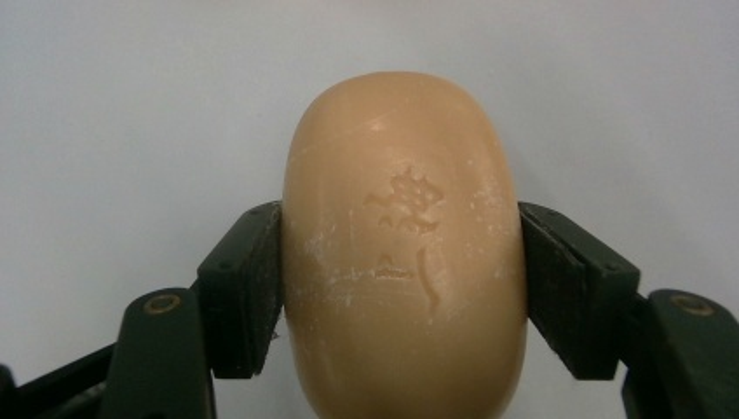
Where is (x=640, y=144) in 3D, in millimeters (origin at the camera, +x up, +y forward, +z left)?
(26, 150, -109)

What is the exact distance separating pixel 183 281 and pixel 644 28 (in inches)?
8.44

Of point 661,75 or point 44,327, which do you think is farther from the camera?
point 661,75

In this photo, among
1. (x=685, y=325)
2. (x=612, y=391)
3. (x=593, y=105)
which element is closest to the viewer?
(x=685, y=325)

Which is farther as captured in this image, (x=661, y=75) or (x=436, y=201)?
(x=661, y=75)

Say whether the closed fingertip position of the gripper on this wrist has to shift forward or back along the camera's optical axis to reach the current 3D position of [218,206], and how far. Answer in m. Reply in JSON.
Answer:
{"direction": "forward", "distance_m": 0.032}

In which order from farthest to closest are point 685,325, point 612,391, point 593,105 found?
point 593,105 > point 612,391 > point 685,325

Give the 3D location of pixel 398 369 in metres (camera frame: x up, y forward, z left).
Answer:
(-0.028, 0.067, -0.005)

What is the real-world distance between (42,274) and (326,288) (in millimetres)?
133

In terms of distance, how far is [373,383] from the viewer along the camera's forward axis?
0.222 feet

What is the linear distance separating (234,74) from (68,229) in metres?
0.087

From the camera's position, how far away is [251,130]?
0.496 ft

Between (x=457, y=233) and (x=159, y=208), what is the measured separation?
0.122 metres

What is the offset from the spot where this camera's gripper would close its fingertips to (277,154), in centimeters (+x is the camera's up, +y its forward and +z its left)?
(2.8, 3.7, 4.5)

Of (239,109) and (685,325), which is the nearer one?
(685,325)

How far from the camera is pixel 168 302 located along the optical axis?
2.51 inches

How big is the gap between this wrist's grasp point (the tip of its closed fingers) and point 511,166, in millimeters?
64

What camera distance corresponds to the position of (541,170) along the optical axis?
14.8 cm

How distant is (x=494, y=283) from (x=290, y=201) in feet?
0.143

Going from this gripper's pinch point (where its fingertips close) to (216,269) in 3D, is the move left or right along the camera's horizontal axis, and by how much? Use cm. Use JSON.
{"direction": "left", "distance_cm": 3.4}

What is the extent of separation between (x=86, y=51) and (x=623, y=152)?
22.5cm

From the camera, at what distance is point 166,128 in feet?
0.497

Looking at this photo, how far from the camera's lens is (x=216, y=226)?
0.471ft

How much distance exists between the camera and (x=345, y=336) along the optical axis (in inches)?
2.71

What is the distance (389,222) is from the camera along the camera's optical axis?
0.229 feet

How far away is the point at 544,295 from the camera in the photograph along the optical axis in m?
0.076

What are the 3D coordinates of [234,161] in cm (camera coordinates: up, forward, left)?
(1.9, 14.9, 5.3)
